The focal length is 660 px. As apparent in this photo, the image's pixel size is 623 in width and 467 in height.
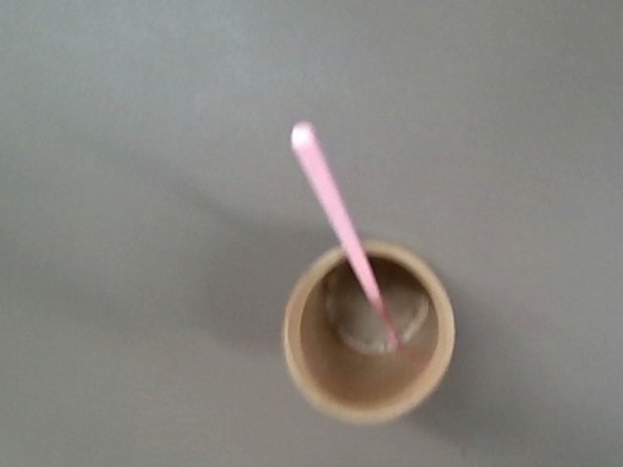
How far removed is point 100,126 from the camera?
0.441 metres

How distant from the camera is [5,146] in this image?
0.451m

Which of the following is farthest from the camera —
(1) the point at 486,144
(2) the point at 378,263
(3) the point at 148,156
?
(3) the point at 148,156

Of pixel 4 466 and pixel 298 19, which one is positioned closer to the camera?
pixel 298 19

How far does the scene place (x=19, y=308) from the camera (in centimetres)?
45.7

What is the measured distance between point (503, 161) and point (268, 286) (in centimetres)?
17.0

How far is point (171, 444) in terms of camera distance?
446mm

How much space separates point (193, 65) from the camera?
43.1 centimetres

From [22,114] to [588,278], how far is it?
38.0 centimetres

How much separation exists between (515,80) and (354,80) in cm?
9.9

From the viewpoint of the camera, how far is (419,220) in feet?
1.362

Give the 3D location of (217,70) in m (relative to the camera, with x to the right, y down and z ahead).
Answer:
(-0.058, -0.102, 0.429)

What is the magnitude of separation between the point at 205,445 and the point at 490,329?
207 millimetres

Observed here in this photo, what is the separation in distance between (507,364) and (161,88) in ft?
0.932

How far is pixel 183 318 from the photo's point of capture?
0.441m

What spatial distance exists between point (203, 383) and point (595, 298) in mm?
262

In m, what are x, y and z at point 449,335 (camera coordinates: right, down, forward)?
(0.065, 0.048, 0.301)

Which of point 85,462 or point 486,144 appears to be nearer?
point 486,144

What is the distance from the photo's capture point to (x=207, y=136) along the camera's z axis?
1.417 feet

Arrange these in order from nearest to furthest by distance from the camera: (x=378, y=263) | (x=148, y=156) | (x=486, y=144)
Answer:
1. (x=378, y=263)
2. (x=486, y=144)
3. (x=148, y=156)

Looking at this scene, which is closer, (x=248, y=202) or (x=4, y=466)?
(x=248, y=202)

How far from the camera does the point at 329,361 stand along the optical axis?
36.9cm

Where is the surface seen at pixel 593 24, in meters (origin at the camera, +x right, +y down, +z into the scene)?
(0.171, -0.127, 0.394)
